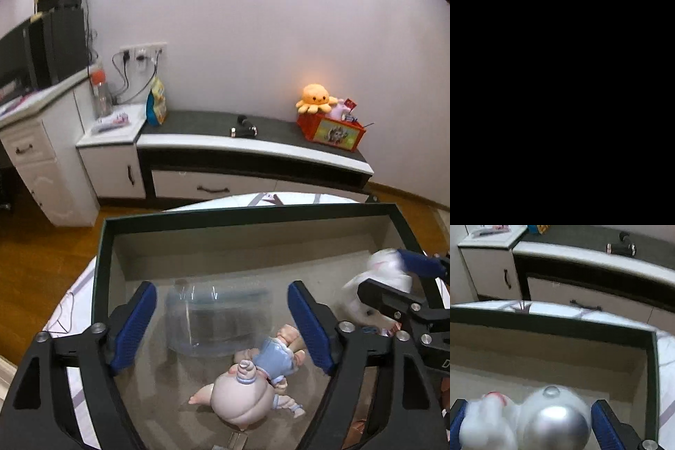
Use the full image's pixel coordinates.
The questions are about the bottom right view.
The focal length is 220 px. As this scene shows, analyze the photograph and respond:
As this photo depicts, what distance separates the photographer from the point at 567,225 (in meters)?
1.02

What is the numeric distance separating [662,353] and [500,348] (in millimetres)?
149

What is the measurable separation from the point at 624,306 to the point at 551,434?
889 mm

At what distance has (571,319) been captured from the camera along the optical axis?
145 mm

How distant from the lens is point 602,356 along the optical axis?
15.9cm

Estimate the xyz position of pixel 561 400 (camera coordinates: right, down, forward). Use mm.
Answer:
(0, 31, 104)

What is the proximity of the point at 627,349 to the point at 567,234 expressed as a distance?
3.110 ft

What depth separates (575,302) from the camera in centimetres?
101.5

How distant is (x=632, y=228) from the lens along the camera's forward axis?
3.197 feet

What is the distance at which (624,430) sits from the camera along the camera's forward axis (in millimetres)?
85

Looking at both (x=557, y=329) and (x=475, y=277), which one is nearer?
(x=557, y=329)

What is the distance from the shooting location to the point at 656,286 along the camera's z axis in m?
0.78

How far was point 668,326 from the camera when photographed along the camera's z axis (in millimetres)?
889

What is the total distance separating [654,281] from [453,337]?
0.78m

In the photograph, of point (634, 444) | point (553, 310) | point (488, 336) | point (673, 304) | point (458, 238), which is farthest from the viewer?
point (458, 238)

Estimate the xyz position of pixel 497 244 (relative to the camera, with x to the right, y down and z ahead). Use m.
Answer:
(-0.274, -0.413, 0.866)

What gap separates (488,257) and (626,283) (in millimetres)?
628

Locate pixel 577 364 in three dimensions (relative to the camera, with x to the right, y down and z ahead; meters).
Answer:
(0.012, 0.021, 0.170)

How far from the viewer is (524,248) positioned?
0.89 m

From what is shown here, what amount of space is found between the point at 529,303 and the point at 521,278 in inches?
32.35

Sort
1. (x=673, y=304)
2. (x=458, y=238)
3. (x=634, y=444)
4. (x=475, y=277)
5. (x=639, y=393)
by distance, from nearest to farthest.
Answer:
(x=634, y=444) < (x=639, y=393) < (x=673, y=304) < (x=458, y=238) < (x=475, y=277)

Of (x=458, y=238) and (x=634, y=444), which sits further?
(x=458, y=238)

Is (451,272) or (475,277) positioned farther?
(475,277)
